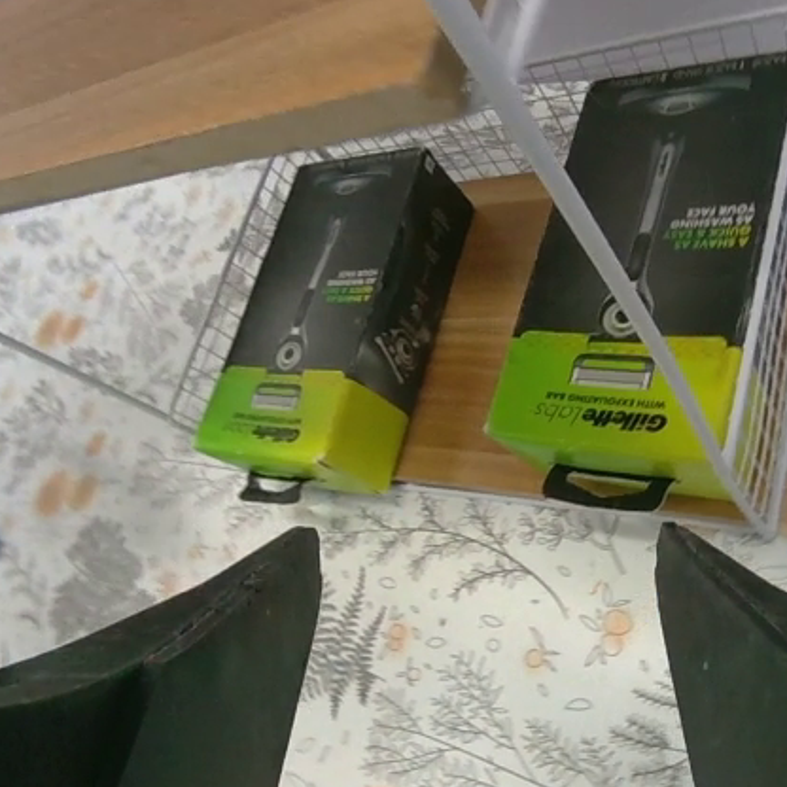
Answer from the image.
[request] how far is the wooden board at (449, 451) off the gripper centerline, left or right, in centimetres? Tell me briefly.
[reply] 2.3 centimeters left.
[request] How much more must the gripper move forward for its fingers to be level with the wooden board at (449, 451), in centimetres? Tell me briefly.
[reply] About 16.5 centimeters along the axis.
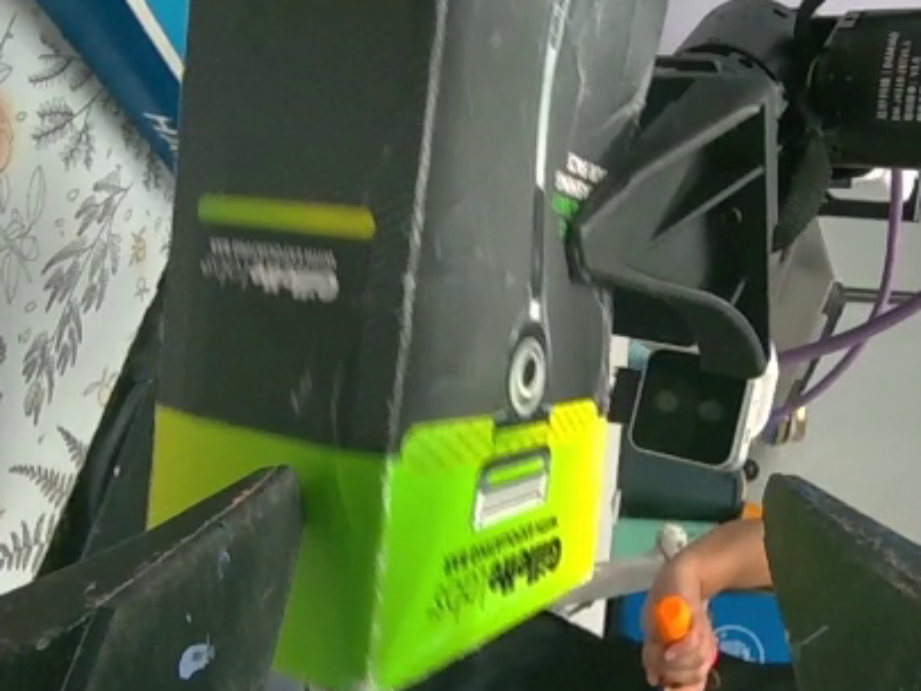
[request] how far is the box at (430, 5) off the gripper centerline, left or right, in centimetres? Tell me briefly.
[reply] 1.6 centimeters left.
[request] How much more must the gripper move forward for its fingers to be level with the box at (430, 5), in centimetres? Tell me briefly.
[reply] About 5.3 centimeters along the axis.
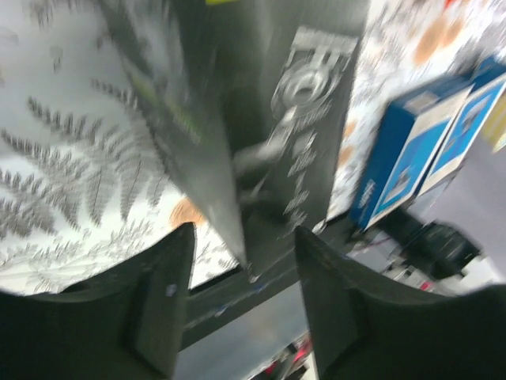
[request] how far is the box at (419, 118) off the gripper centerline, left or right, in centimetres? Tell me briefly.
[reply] 17.9 centimeters right.
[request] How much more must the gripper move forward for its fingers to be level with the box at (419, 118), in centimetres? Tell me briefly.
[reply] About 18.2 centimeters along the axis.
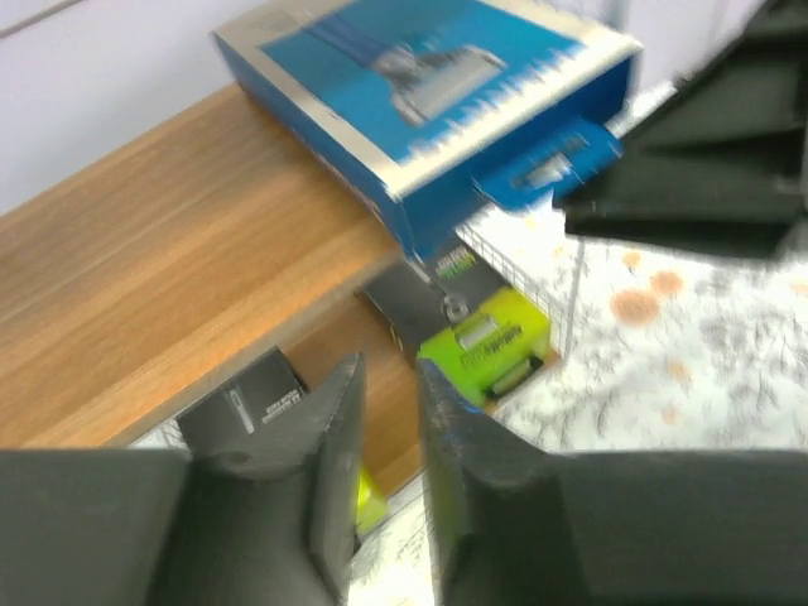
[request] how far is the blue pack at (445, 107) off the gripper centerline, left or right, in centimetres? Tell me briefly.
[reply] 2.0 centimeters right.
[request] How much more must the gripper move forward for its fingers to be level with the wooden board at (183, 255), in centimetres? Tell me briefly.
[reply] About 8.0 centimeters along the axis.
